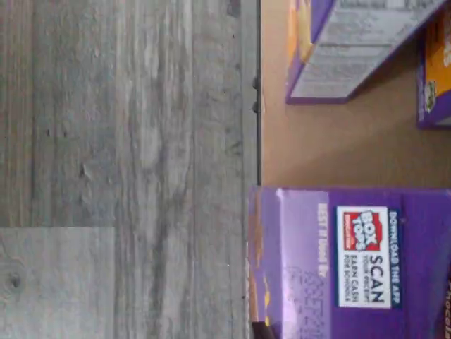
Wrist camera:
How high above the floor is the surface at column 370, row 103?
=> 7.1 centimeters
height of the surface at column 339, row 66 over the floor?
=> 16.6 centimeters
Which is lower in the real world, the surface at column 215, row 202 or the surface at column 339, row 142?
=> the surface at column 215, row 202
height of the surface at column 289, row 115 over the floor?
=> 6.9 centimeters
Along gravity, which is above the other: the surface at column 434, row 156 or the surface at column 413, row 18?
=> the surface at column 413, row 18
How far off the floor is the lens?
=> 40.8 centimeters
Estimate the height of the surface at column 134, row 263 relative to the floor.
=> 0.0 centimeters
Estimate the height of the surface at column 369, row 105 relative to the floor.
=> 7.1 centimeters
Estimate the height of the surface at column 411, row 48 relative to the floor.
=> 7.3 centimeters
